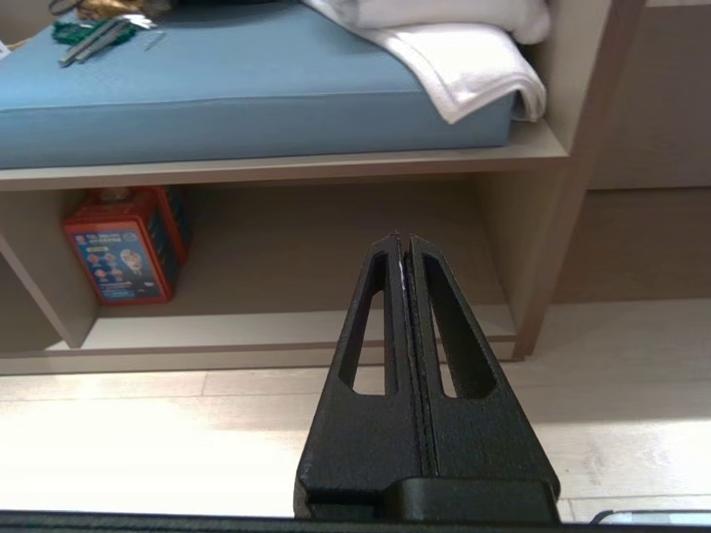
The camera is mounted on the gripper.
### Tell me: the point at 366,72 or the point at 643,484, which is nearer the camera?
the point at 366,72

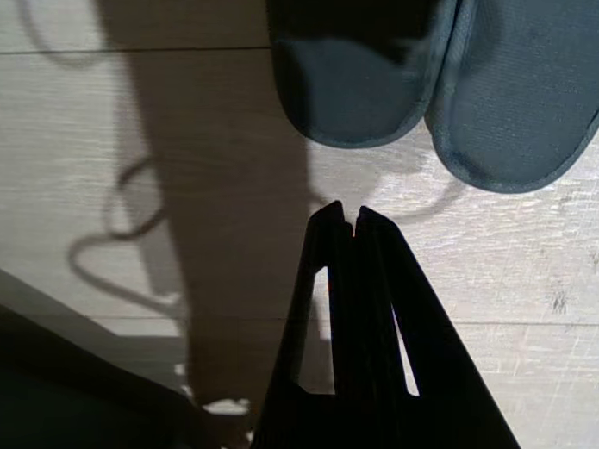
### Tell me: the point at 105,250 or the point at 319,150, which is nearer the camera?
the point at 319,150

